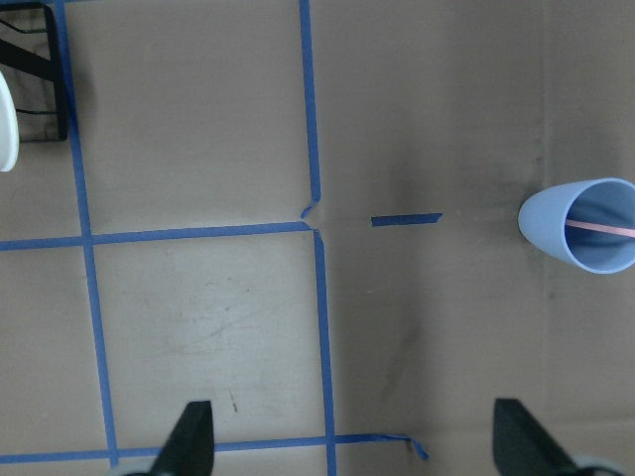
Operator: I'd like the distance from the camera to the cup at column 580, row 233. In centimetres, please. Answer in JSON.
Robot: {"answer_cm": 45.8}
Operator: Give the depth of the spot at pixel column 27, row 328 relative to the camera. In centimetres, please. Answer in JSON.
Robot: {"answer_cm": 48.6}
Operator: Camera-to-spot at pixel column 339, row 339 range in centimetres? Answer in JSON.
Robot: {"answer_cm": 49.2}
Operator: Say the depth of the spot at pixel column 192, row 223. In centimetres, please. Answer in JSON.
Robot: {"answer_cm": 47.5}
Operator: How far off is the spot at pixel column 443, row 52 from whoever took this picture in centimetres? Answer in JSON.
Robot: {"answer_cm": 45.8}
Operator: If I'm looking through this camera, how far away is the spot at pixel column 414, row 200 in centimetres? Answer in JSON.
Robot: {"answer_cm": 47.6}
